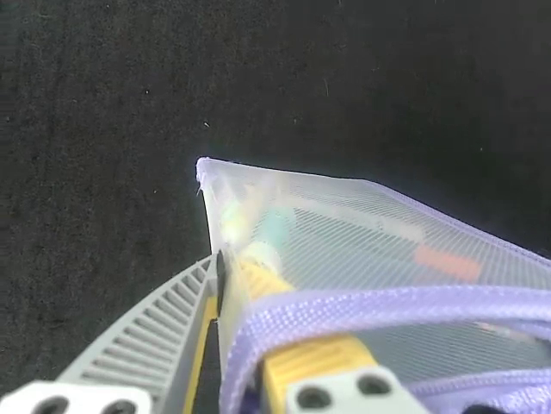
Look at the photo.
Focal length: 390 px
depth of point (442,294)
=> Approximately 11.2 centimeters
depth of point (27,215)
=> Approximately 26.5 centimeters
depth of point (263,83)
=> Approximately 28.3 centimeters
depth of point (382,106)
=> Approximately 29.7 centimeters
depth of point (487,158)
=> Approximately 31.1 centimeters
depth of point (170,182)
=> Approximately 27.8 centimeters
